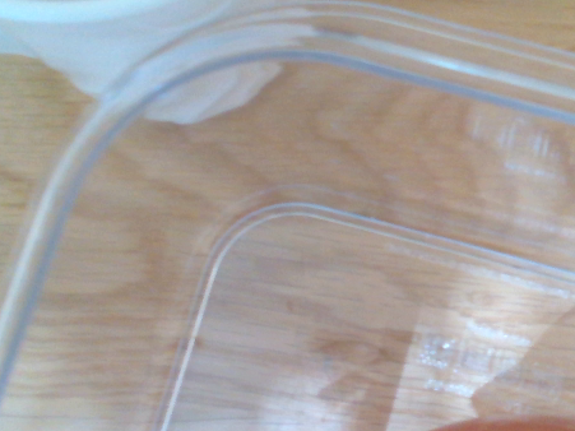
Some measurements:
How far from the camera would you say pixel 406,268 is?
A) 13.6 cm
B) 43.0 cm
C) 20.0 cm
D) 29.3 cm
C
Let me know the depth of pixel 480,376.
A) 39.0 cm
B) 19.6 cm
B
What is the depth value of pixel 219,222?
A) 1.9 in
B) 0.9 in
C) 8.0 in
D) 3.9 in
C
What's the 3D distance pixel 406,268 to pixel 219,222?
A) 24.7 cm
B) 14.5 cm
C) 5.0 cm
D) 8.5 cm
C
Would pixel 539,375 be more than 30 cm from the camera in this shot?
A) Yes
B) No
B
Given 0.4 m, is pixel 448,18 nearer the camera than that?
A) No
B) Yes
B
